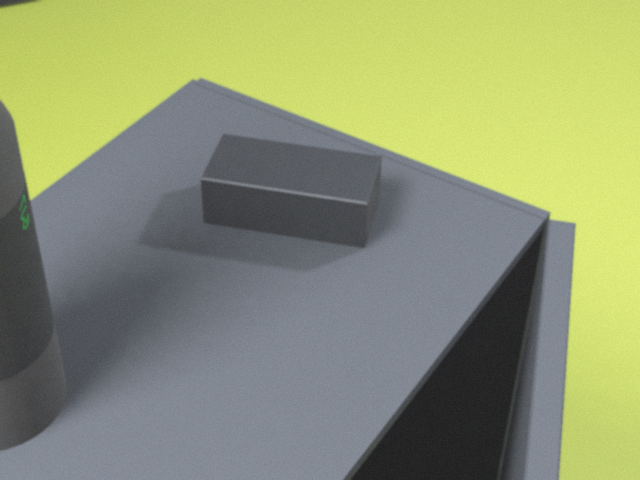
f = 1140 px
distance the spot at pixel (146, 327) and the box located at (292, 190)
9.7 cm
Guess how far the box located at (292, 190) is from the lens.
55.5 cm
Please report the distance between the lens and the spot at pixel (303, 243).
57.1 cm
